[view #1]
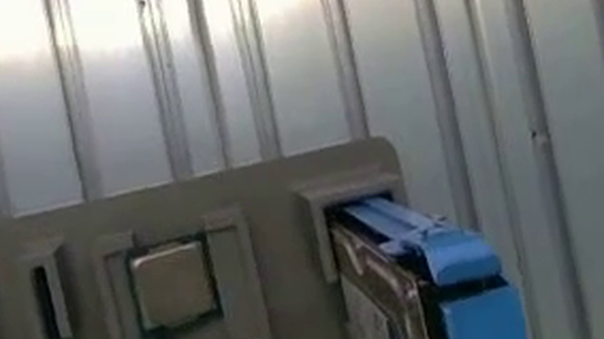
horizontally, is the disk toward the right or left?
Right.
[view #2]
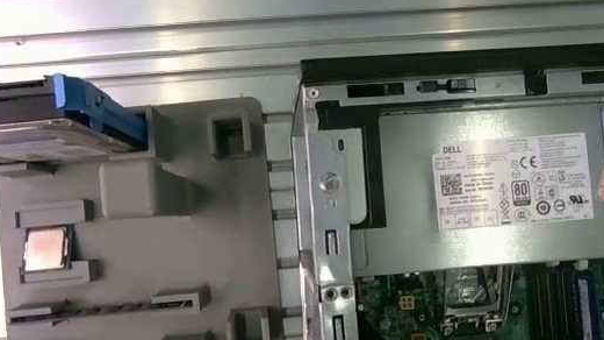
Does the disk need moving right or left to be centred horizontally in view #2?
Right.
